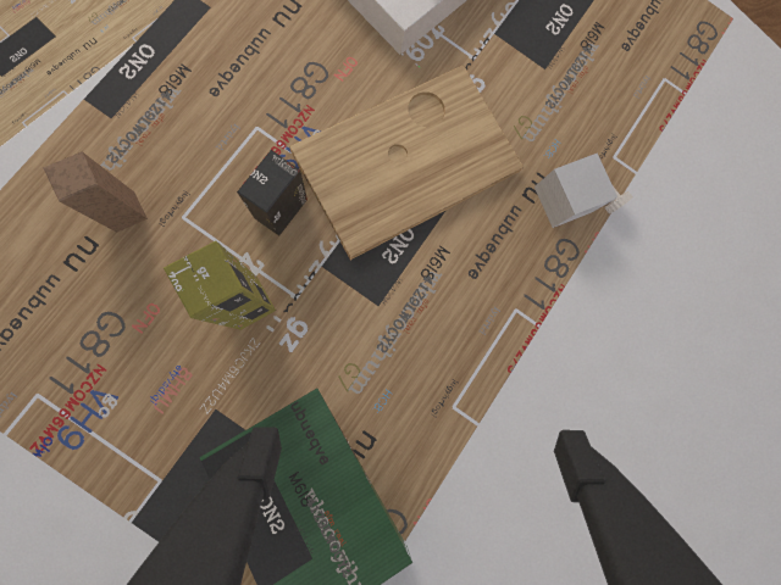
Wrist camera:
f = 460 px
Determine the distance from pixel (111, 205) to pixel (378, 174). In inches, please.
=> 7 inches.
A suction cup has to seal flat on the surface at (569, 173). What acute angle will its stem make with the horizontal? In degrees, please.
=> 90 deg.
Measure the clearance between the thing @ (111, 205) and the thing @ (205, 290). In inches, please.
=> 3 inches.
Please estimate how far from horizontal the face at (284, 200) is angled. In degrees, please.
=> 89 deg.
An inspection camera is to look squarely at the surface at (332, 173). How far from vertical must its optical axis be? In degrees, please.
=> 0 deg.
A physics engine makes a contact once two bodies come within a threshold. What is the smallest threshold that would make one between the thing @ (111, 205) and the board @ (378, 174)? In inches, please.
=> 4 inches.
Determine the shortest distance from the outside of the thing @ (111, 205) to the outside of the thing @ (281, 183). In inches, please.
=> 3 inches.
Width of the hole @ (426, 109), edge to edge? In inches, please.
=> 1 inch.
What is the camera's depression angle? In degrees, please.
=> 81 deg.
